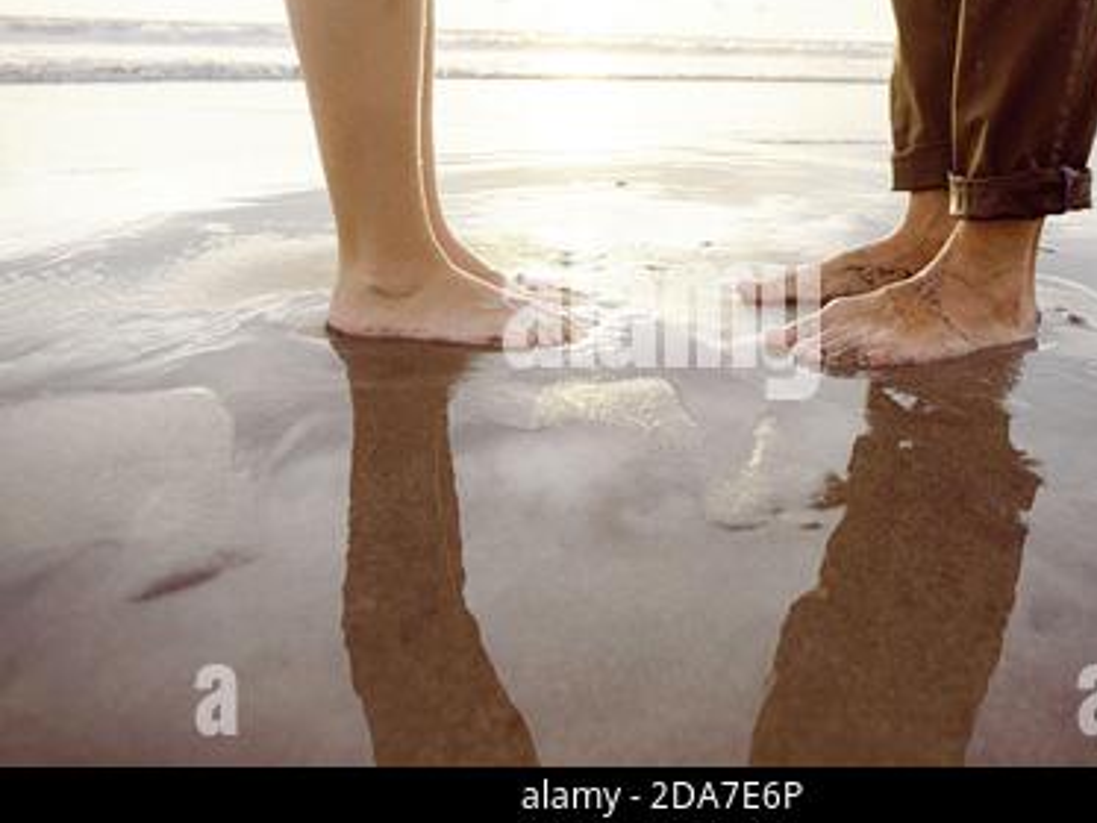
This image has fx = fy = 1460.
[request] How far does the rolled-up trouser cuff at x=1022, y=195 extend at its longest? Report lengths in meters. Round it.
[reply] 0.15 meters
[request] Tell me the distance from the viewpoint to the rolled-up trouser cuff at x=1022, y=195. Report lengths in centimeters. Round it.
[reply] 150 centimeters
